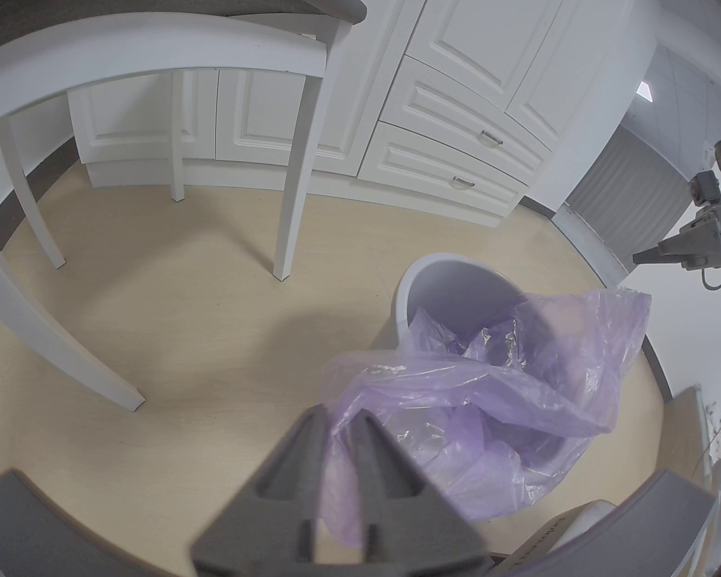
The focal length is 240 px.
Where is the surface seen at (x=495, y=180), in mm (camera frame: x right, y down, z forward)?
(537, -419, 824)

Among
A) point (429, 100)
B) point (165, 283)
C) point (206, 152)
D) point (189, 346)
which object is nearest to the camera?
point (189, 346)

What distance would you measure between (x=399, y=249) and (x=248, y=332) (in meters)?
0.459

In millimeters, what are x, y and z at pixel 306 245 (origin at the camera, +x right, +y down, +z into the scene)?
(-125, -102, 543)

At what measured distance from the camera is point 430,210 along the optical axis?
88.6 cm

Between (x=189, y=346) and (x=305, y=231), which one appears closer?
(x=189, y=346)

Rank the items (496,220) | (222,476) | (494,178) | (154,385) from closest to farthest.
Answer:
(222,476)
(154,385)
(494,178)
(496,220)

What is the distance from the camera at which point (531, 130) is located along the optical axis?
664mm

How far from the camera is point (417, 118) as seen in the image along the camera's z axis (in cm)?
56.5

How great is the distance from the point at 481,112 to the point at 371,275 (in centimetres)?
61.1

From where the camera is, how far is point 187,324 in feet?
1.067

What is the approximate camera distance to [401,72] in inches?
17.84

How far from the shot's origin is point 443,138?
2.076ft

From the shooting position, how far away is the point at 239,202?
560 mm

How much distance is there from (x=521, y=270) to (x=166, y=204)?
4.148 ft

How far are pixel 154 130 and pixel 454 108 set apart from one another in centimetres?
79.7

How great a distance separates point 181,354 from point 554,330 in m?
0.458

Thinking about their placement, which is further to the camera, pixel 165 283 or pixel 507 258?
pixel 507 258

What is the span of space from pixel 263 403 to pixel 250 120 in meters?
0.602

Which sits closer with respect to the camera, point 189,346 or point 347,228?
point 189,346

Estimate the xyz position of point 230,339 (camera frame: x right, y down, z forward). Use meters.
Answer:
(-0.206, 0.082, 0.341)

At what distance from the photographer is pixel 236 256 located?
17.61 inches

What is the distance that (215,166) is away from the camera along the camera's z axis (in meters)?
0.519
